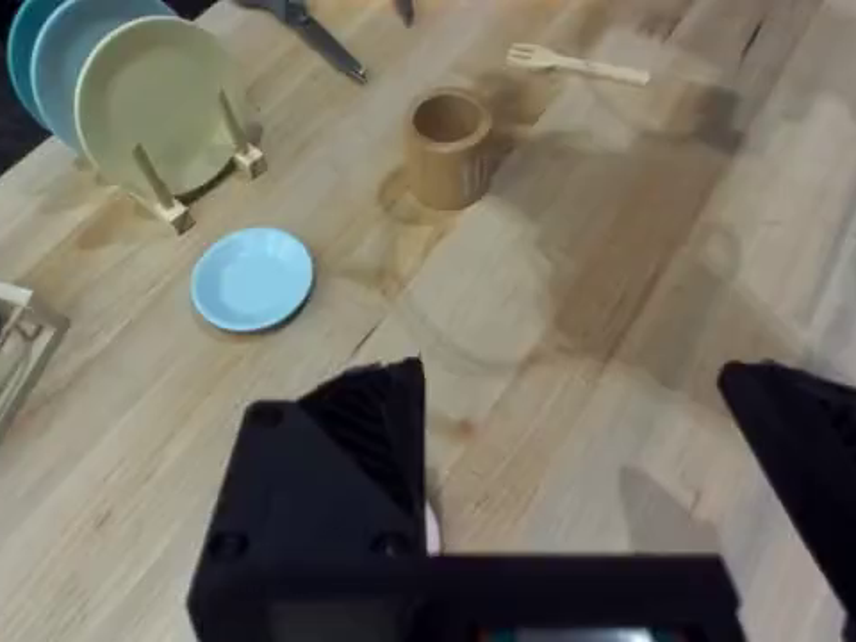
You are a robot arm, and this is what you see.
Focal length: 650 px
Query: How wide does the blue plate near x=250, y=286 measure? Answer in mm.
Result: ~77 mm
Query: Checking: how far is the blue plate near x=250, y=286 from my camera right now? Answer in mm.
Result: ~428 mm
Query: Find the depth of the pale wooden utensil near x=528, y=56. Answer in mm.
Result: ~527 mm
